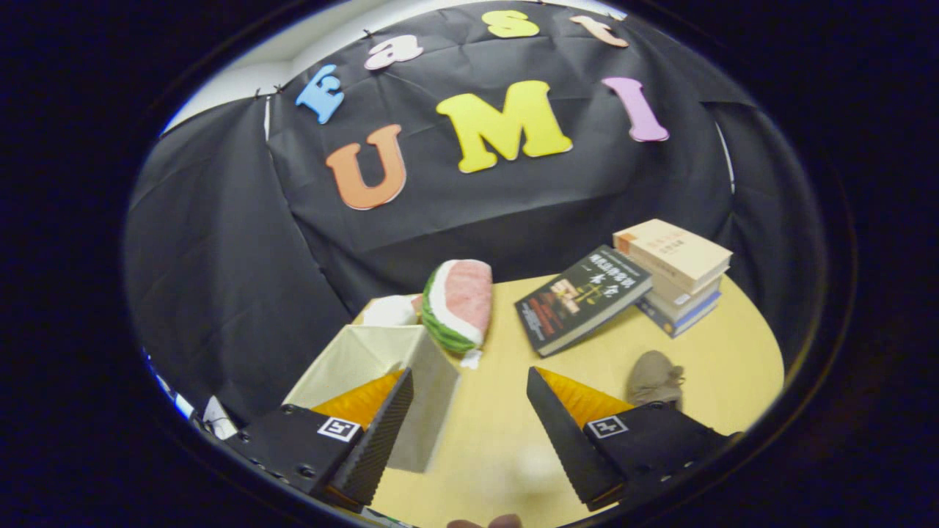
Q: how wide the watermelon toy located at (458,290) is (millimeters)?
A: 143
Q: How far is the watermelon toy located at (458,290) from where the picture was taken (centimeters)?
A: 49.4
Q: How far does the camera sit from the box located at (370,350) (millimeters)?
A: 413
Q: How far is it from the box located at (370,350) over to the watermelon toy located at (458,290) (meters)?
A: 0.236
